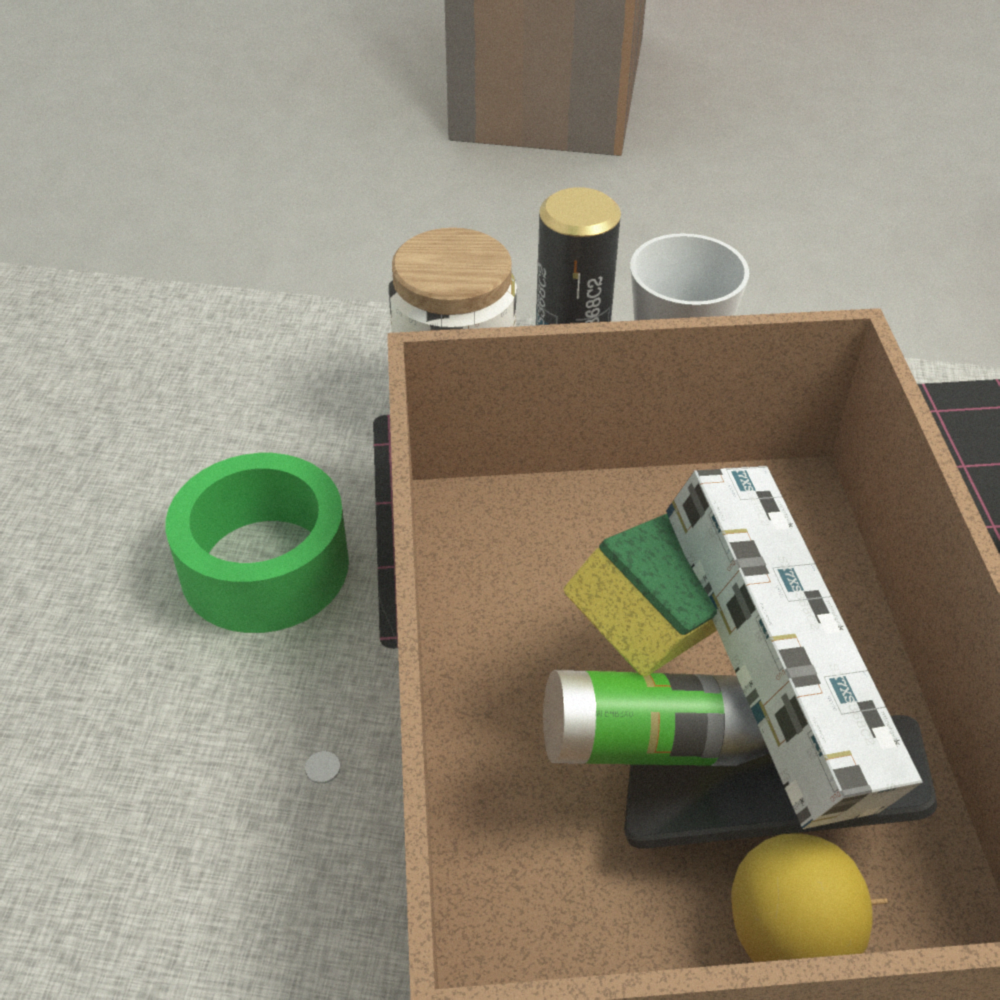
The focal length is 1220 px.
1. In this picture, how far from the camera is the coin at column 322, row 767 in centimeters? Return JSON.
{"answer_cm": 65.8}
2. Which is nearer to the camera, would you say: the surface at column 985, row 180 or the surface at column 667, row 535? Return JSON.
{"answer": "surface at column 667, row 535"}
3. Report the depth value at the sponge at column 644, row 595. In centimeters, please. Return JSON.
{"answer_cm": 58.0}
